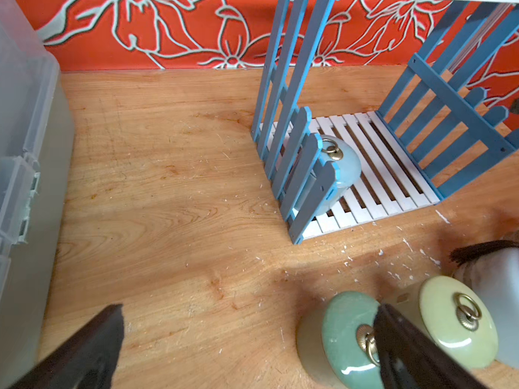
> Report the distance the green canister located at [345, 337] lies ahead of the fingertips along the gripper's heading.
79 mm
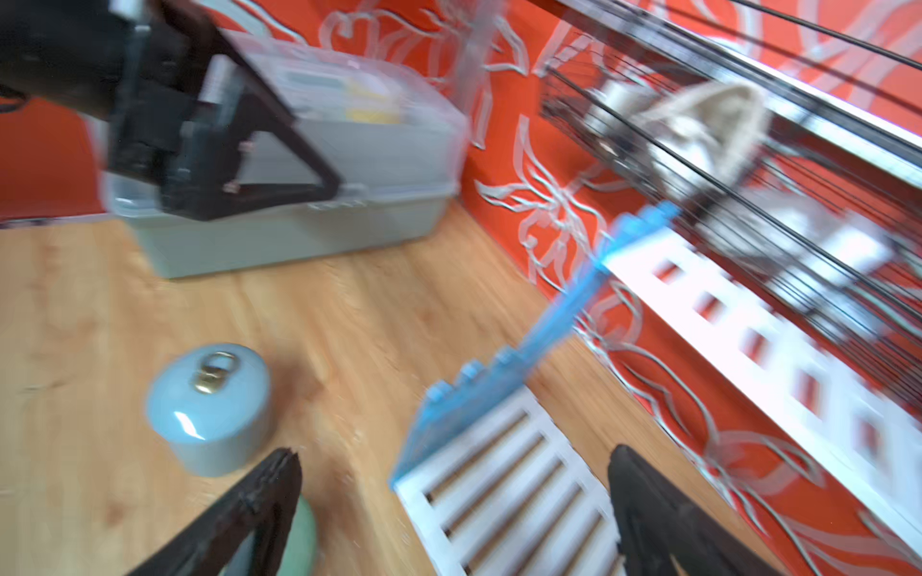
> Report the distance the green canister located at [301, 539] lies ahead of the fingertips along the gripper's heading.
59 mm
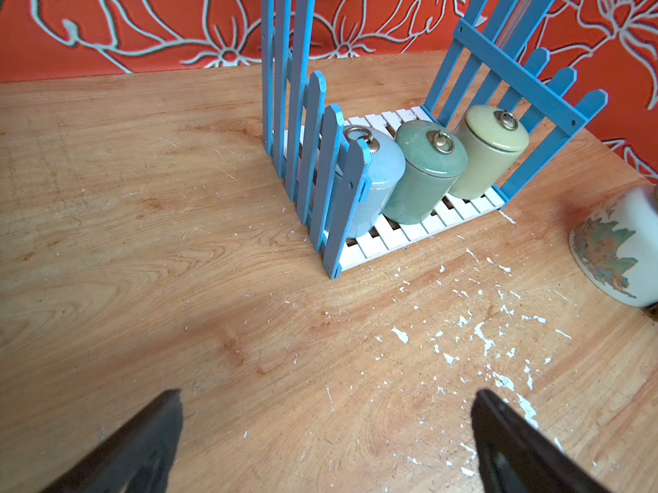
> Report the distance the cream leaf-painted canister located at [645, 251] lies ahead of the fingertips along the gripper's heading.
229 mm
